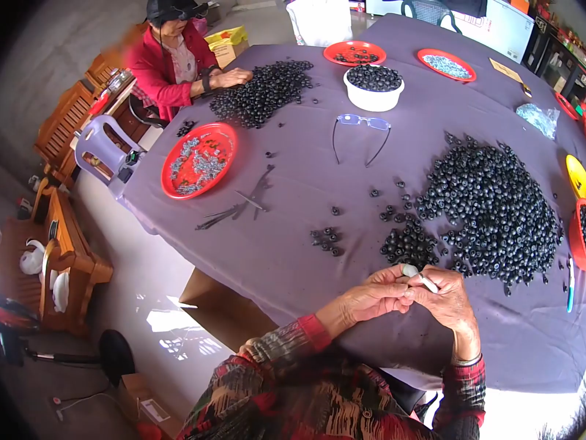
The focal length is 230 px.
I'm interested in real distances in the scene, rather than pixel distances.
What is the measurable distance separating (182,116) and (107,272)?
1131 mm

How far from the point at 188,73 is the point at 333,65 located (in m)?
0.617

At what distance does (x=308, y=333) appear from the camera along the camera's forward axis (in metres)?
0.341

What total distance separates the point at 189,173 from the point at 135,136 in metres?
1.566

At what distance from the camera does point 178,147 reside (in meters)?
0.623

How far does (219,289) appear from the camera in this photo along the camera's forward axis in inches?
30.84

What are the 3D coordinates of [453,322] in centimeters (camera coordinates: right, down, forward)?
(21.9, 14.2, 23.0)

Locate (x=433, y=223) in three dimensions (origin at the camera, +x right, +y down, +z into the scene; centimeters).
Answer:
(28.6, 0.6, 40.0)

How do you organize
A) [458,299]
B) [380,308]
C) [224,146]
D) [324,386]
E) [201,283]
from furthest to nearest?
1. [201,283]
2. [224,146]
3. [380,308]
4. [324,386]
5. [458,299]

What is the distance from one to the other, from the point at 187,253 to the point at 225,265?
0.394ft

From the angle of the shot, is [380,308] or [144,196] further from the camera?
[144,196]

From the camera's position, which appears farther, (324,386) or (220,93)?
(220,93)

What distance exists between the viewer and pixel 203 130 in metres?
0.641

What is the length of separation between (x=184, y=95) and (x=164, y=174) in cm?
31.1

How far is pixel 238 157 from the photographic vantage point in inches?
22.28

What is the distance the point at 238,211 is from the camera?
0.503 m

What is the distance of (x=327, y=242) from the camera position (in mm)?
428

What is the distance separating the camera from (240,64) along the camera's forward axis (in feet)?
2.542

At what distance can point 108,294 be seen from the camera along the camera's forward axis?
112.5cm

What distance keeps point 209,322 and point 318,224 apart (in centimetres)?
54.8

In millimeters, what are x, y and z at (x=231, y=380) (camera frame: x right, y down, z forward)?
(-94, 229, 258)

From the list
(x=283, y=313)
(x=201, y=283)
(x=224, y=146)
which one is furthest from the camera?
(x=201, y=283)

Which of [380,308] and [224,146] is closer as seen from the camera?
[380,308]
